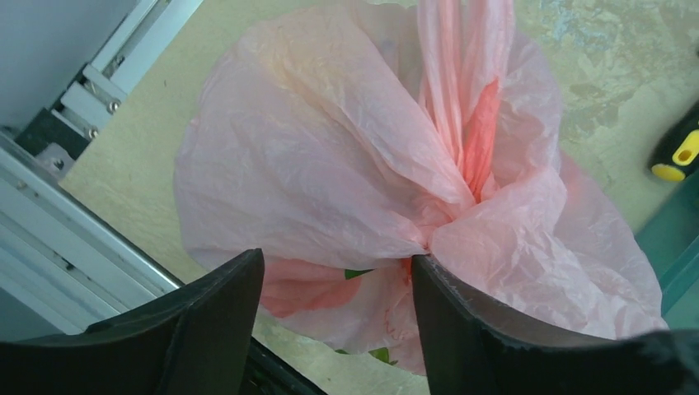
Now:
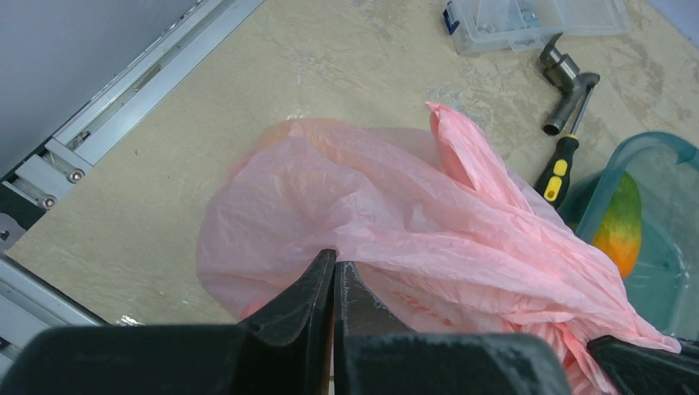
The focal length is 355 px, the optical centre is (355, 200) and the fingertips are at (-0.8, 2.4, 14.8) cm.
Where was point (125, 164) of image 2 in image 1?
[155, 97]
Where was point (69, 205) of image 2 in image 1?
[107, 140]
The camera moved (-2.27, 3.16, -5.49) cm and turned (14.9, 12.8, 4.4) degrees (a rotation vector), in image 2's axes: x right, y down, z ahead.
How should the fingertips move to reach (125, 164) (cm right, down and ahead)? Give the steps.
Match in image 1: (155, 97)
Lens distortion: small
With the camera's turn undone = (155, 97) rotated by (-14.9, -12.8, -4.4) degrees = (39, 204)
Parallax in x = 39 - 125 = -86 px
Pixels from centre = 39 - 355 = -316 px
Depth = (focal length * move right - pixels from centre * move ahead) / parallax = (355 * (-2.27) - (-316) * (-5.49)) / (-86) = (-805.85 - 1734.84) / (-86) = -2540.69 / (-86) = 29.5 cm
Right of the camera ~ -19.3 cm
Down from the camera ~ -3.0 cm
From the fingertips = (right, down, depth) - fingertips = (-19.3, -3.0, 29.5) - (-0.8, 2.4, 14.8) = (-18.5, -5.4, 14.7) cm
Between the fingers? no
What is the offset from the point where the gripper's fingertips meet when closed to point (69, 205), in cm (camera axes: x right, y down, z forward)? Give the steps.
Match in image 1: (107, 140)
Lens distortion: small
With the camera's turn undone = (107, 140) rotated by (-14.9, -12.8, -4.4) degrees = (-35, 257)
Parallax in x = -35 - 69 = -104 px
Pixels from centre = -35 - 355 = -390 px
Depth = (focal length * move right - pixels from centre * move ahead) / parallax = (355 * (-2.27) - (-390) * (-5.49)) / (-104) = (-805.85 - 2141.1) / (-104) = -2946.95 / (-104) = 28.3 cm
Right of the camera ~ -23.1 cm
Down from the camera ~ 0.4 cm
From the fingertips = (right, down, depth) - fingertips = (-23.1, 0.4, 28.3) - (-0.8, 2.4, 14.8) = (-22.3, -2.0, 13.5) cm
Between the fingers? no
